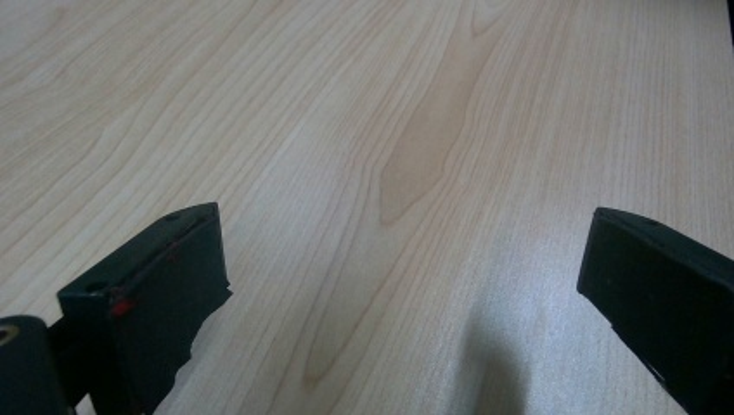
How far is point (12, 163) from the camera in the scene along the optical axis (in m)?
0.154

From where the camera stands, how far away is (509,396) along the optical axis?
0.109 metres

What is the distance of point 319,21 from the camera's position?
209 mm

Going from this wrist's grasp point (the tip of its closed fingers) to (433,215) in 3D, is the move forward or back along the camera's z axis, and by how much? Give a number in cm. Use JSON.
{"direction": "forward", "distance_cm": 2.8}

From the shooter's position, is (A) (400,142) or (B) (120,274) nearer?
(B) (120,274)

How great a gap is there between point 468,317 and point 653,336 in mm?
57

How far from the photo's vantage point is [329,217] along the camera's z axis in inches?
5.55

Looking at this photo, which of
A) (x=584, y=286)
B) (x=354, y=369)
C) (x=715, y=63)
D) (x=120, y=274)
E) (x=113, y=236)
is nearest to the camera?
(x=120, y=274)

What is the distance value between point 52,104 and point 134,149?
5.5 centimetres

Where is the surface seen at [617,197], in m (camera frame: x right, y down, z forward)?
(0.098, -0.004, 0.147)

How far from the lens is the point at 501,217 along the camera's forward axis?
14.2cm

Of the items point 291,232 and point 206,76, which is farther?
point 206,76

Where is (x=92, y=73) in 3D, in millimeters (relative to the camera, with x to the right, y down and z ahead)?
(-136, -67, 185)

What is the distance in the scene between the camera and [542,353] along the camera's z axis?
115mm

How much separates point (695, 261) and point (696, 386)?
0.067 feet

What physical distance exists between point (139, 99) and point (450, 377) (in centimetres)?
17.8

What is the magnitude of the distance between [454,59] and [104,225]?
17.3cm

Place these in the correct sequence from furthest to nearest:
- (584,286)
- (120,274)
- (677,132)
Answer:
(677,132), (584,286), (120,274)

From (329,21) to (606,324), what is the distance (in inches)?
7.65

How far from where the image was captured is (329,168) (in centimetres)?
15.3

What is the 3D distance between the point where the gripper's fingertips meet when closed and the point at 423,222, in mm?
29

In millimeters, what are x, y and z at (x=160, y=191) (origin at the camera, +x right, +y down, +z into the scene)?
(-81, -7, 147)

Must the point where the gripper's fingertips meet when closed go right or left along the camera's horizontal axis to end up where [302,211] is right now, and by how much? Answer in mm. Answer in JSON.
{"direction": "left", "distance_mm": 34}

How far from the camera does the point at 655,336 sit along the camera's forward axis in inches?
2.71

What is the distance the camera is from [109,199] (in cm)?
14.4

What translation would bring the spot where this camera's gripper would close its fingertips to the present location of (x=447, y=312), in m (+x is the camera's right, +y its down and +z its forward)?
(0.017, 0.026, 0.008)

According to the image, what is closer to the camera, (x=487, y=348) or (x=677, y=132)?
(x=487, y=348)
